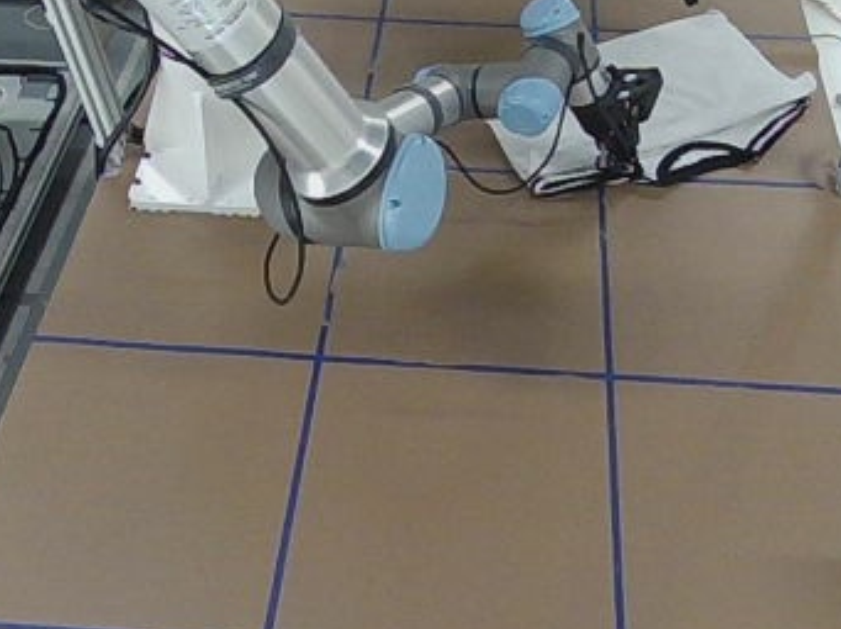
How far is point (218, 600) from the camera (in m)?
1.054
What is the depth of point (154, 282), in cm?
133.8
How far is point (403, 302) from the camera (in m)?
1.312
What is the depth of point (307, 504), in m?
1.123
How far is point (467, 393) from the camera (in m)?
1.223
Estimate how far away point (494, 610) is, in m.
1.046
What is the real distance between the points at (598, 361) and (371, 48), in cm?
79.3
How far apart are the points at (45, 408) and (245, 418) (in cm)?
26.6
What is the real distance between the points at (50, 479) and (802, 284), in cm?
107.2
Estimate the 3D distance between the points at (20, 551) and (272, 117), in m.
0.631
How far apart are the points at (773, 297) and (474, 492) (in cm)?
54.3
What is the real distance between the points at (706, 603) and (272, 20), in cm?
77.2
